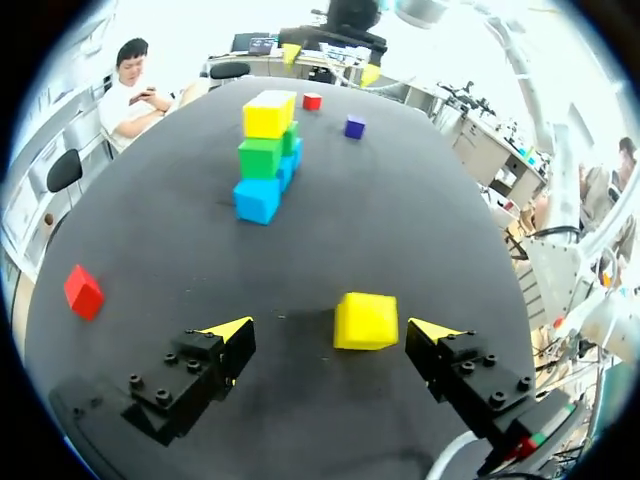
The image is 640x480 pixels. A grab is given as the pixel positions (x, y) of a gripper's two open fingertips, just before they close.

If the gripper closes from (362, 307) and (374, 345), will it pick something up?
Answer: No

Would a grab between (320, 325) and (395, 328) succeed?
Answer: Yes

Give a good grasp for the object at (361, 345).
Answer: [[354, 380], [359, 279]]

